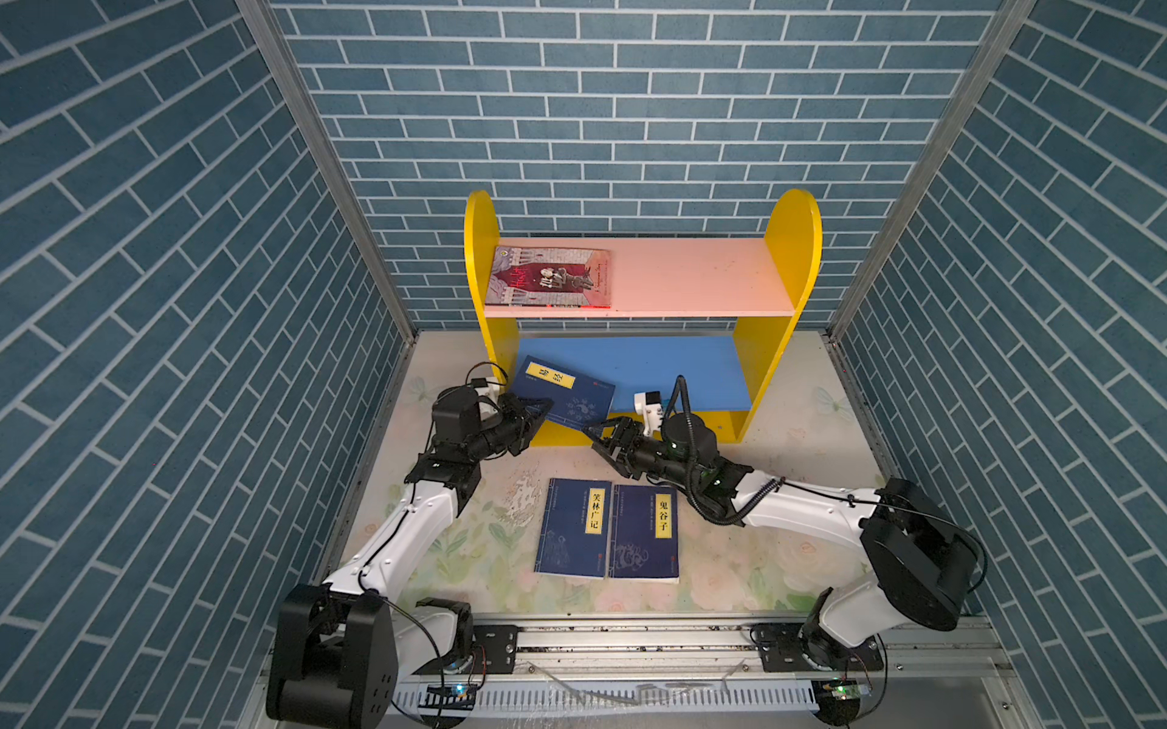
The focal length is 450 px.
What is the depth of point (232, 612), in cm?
67.9
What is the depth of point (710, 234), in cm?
104.8
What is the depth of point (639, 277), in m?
0.758
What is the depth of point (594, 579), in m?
0.816
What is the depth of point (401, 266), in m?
1.130
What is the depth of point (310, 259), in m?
0.868
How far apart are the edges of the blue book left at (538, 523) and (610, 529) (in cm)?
14.3
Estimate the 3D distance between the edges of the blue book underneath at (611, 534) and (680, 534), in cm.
13.4
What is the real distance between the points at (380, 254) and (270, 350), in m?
0.415
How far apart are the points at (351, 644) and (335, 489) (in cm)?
64.5
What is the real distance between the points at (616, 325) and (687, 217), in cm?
37.9
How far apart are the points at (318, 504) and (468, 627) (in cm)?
43.6
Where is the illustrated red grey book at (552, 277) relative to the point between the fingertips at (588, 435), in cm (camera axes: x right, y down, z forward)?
-5.8, -26.8, -4.5
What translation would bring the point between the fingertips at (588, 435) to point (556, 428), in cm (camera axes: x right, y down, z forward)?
-5.8, -1.2, 0.9
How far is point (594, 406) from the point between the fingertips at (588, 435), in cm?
7.3
